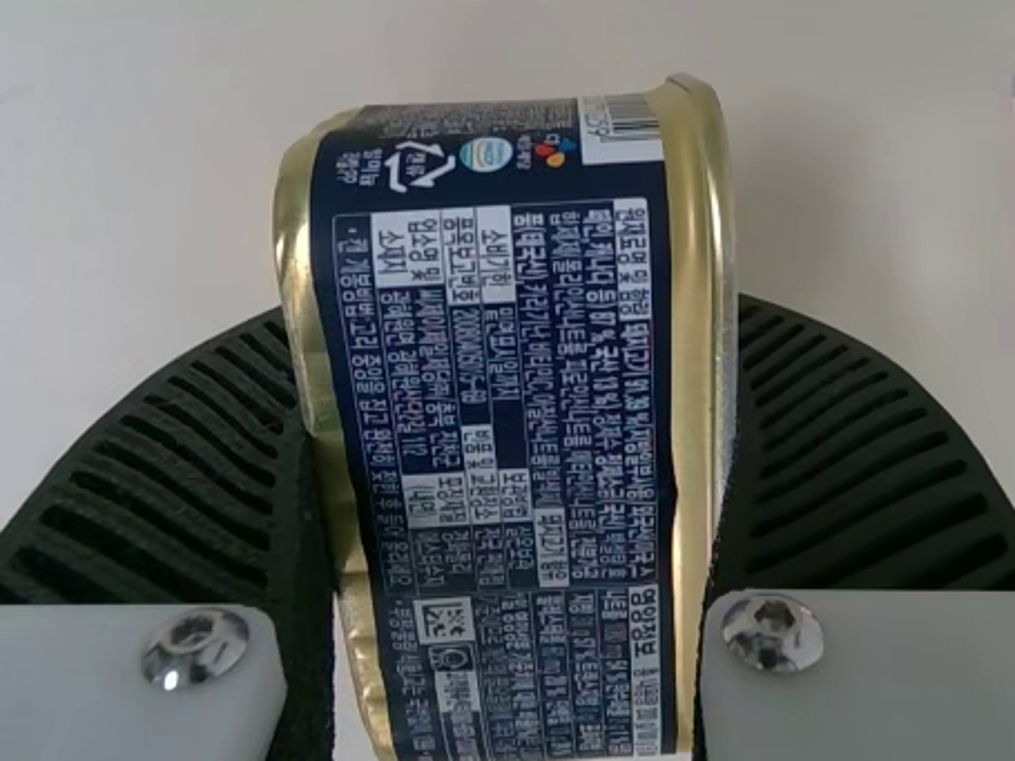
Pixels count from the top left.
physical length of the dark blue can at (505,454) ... 79 mm
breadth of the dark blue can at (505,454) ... 44 mm
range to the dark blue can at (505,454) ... 95 mm
